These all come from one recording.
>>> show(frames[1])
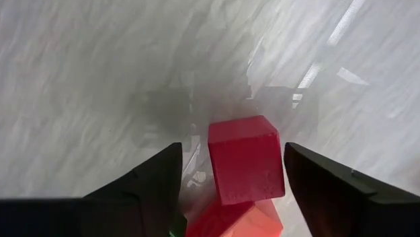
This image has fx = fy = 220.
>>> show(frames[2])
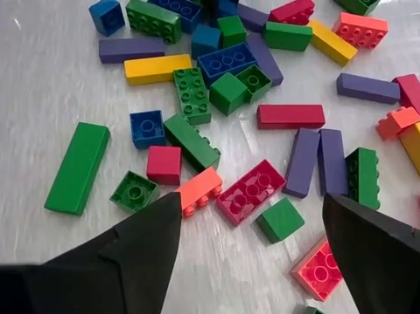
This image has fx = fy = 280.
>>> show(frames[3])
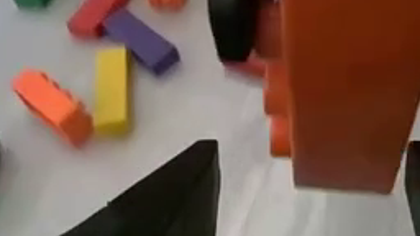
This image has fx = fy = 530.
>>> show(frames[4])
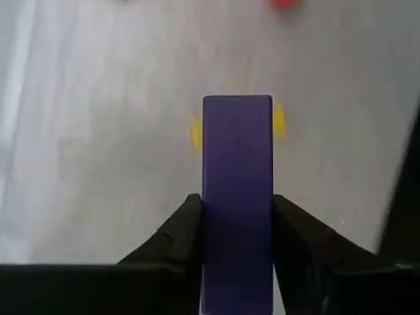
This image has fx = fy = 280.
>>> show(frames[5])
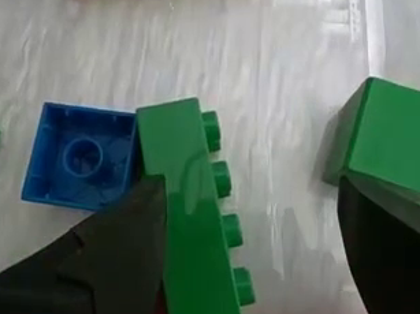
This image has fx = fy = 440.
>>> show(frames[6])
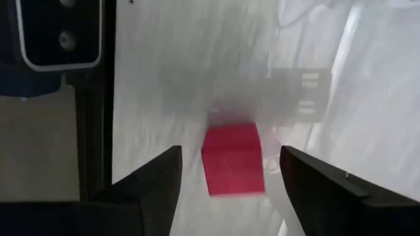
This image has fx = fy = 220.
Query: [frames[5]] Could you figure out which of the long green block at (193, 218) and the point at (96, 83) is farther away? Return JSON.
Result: {"result": "point at (96, 83)"}
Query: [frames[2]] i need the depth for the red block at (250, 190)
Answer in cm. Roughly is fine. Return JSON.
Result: {"result_cm": 28}
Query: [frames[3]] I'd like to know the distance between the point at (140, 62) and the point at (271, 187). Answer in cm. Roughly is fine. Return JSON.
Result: {"result_cm": 16}
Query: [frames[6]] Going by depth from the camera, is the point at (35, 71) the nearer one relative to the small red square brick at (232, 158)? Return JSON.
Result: {"result": true}
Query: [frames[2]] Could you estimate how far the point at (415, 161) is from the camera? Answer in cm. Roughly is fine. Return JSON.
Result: {"result_cm": 31}
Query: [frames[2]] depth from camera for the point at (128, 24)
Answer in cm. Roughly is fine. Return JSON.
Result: {"result_cm": 37}
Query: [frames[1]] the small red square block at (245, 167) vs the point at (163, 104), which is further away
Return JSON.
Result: {"result": "point at (163, 104)"}
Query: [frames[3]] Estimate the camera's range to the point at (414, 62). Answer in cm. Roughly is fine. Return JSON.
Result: {"result_cm": 7}
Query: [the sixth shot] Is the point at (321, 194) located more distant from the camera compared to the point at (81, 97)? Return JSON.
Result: {"result": false}
